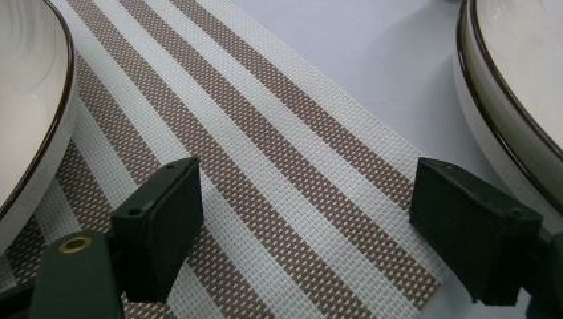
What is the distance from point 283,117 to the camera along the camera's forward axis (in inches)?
4.85

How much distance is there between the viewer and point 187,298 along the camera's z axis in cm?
8.9

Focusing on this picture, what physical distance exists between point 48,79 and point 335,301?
5.49 inches

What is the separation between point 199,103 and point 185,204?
0.208ft

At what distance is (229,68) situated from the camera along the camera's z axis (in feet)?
0.452

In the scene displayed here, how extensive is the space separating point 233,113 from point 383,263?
3.23 inches

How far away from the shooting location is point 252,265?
9.4 centimetres

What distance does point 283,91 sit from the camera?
131 millimetres

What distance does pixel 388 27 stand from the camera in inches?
6.05

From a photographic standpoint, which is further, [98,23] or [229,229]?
[98,23]

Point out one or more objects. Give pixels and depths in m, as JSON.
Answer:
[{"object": "brown-and-white striped woven placemat", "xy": [266, 165], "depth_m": 0.112}]

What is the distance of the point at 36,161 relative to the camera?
7.5 cm

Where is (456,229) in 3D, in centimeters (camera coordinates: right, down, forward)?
(4.3, 1.7, 7.1)

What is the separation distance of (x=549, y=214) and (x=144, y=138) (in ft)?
0.445

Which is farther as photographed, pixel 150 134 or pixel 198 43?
pixel 198 43

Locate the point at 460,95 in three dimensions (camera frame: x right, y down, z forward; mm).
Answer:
(62, -22, 99)

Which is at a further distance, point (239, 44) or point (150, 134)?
point (239, 44)

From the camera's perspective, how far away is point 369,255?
0.312 feet
